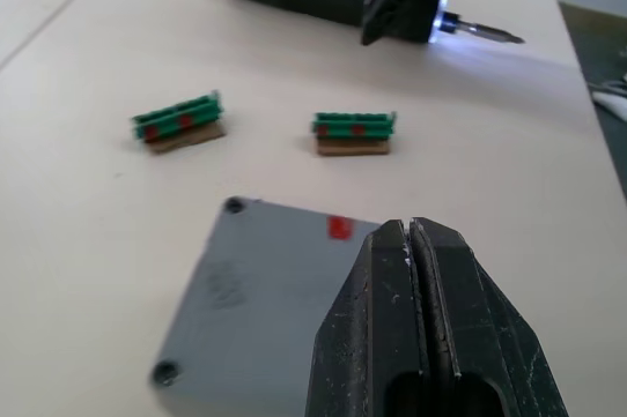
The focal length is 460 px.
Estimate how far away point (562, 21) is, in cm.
37.5
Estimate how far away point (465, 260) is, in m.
0.072
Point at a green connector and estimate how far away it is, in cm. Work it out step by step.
Location: (171, 120)
Opposite edges: (134, 132), (220, 104)
Size in pixels = sqrt((220 - 134)**2 + (132 - 104)**2) = 90 px
Real size ~ 4.4 cm
Depth = focal length * real size / size in pixels = 460 * 4.4 / 90 = 22.5 cm
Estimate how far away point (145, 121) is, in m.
0.226
